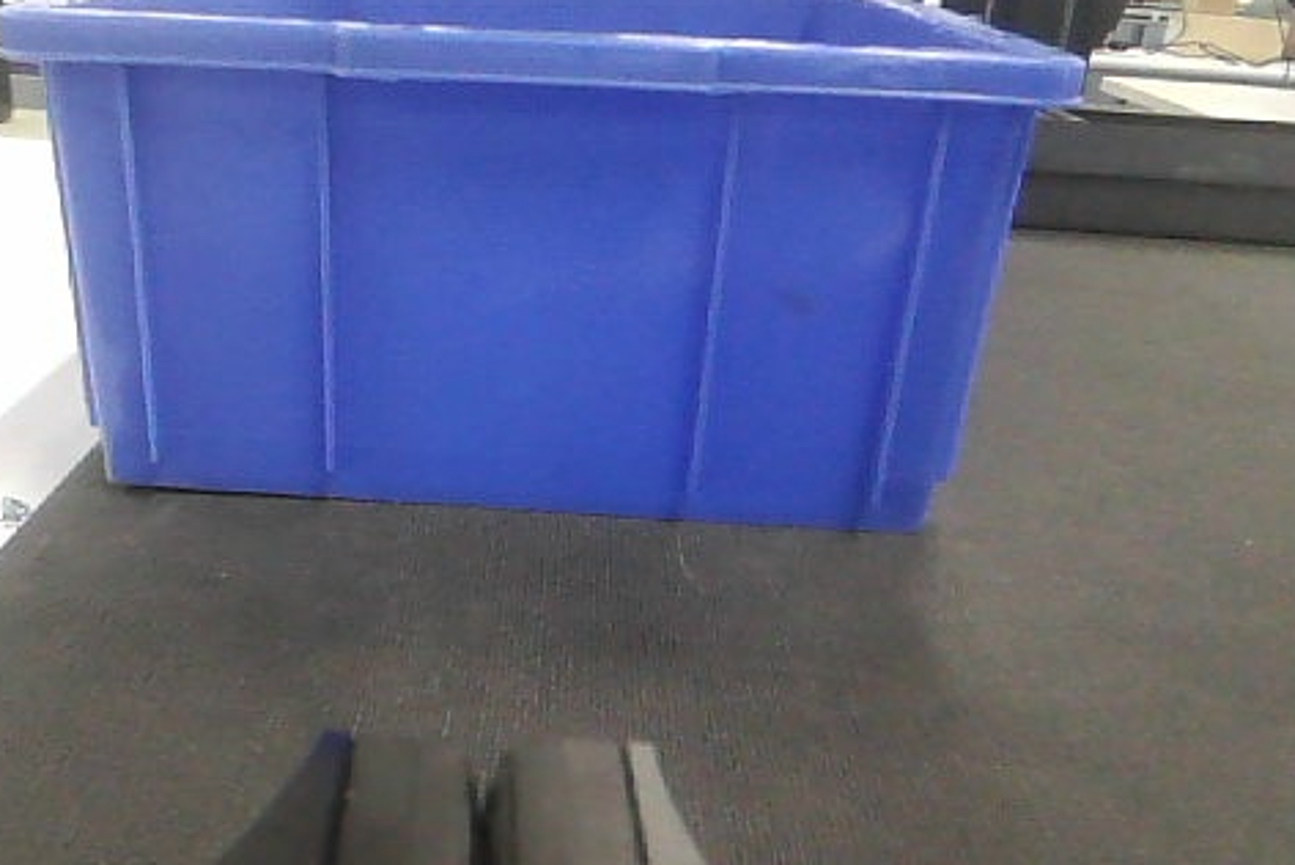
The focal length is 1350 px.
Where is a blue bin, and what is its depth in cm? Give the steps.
Location: (528, 248)
Opposite edges: (61, 209), (1000, 266)
Span in pixels = √((1000 - 61)² + (266 - 209)²) = 941 px
Physical span ≈ 32.8 cm
Depth = focal length · physical span / span in pixels = 1350 · 32.8 / 941 = 47.1 cm
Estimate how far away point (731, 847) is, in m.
0.338
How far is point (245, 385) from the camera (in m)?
0.500
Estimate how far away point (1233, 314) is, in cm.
84.5
